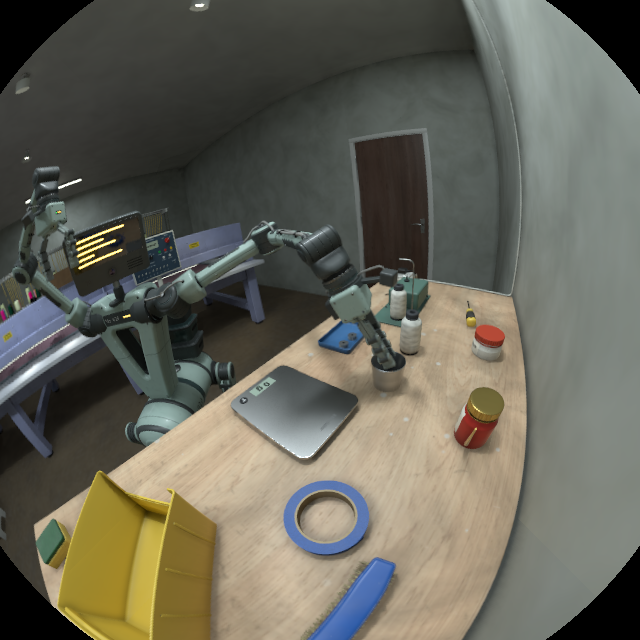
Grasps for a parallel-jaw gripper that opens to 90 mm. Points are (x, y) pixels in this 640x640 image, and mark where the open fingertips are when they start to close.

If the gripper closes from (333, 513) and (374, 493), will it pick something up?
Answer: Yes

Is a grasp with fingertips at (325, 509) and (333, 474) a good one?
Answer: Yes

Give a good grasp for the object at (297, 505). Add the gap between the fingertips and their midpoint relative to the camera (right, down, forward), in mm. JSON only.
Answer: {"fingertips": [[280, 531], [309, 524]], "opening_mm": 42, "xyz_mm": [-34, 281, 230]}

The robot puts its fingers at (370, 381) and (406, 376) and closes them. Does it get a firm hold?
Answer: Yes

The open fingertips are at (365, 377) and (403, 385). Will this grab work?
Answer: Yes

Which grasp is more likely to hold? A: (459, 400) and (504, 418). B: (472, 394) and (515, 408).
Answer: A

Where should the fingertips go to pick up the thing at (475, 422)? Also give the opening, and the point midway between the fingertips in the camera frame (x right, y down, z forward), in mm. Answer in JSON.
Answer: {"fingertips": [[458, 403], [502, 424]], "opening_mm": 86, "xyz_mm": [256, 150, 294]}

